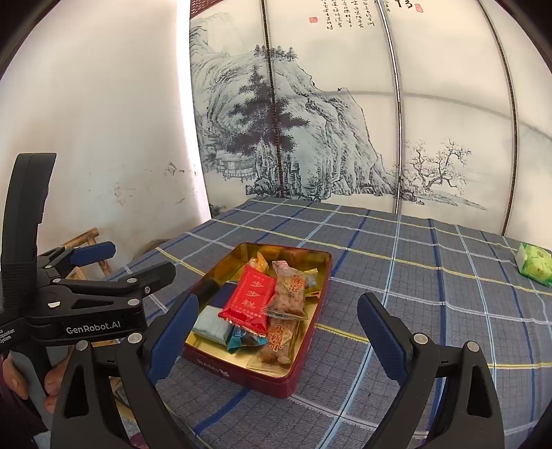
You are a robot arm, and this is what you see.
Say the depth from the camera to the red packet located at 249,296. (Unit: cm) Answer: 27.2 centimetres.
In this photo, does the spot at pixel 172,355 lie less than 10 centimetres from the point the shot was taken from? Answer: Yes.
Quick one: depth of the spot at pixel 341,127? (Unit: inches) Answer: 27.6 inches.
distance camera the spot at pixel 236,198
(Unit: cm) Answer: 107.9 centimetres.
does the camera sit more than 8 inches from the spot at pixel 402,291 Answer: Yes.
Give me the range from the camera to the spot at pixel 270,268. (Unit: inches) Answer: 15.8 inches.
